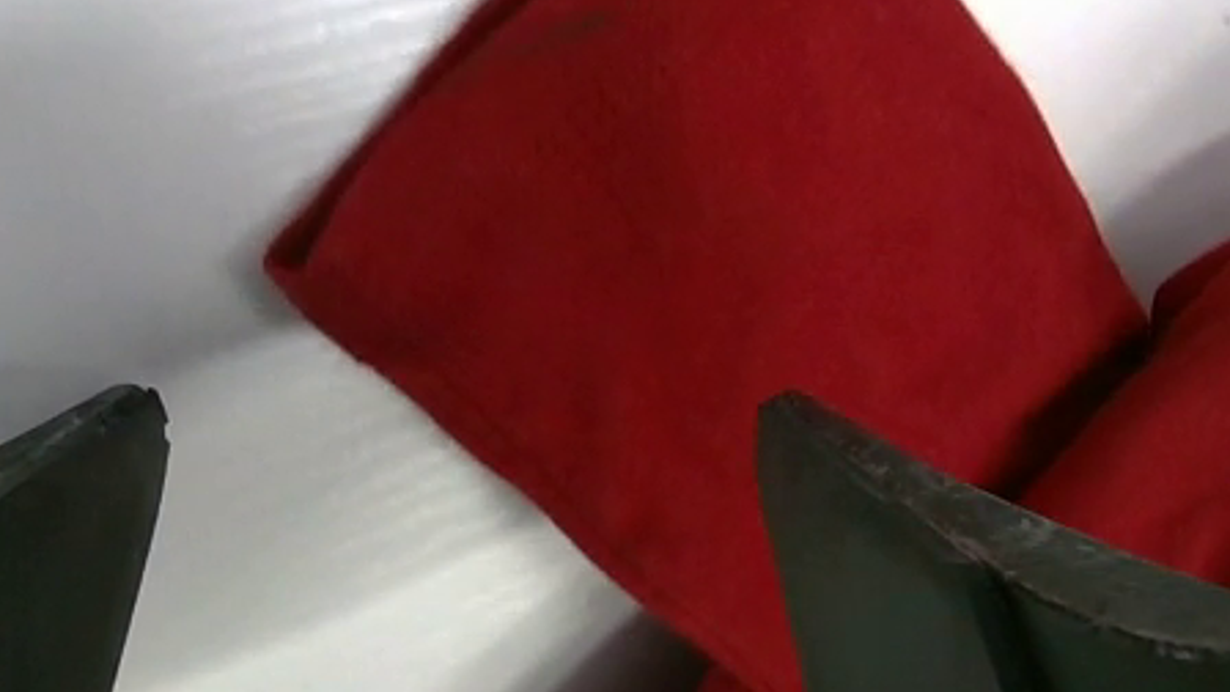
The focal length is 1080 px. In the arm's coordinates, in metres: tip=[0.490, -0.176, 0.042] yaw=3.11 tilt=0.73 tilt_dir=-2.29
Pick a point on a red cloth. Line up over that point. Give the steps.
Red cloth: at (723, 166)
Spot straight below the gripper: (415, 359)
Gap right in the picture ~ 0.053 m
Gap up in the picture ~ 0.024 m
Picture right, in the arm's axes = (cos(yaw), sin(yaw)) = (cos(3.11), sin(3.11)) = (-1.000, 0.032)
Picture up, in the arm's axes = (-sin(yaw), cos(yaw)) = (-0.032, -1.000)
Move = gap right * picture right + gap up * picture up = 0.053 * (-1.000, 0.032) + 0.024 * (-0.032, -1.000) = (-0.054, -0.022) m
Goal = tip + move = (0.490, -0.176) + (-0.054, -0.022) = (0.436, -0.198) m
Length of the move = sqrt((-0.054)**2 + (-0.022)**2) = 0.058 m
Already lined up (within 0.02 m)? 0.058 >= 0.02, so no
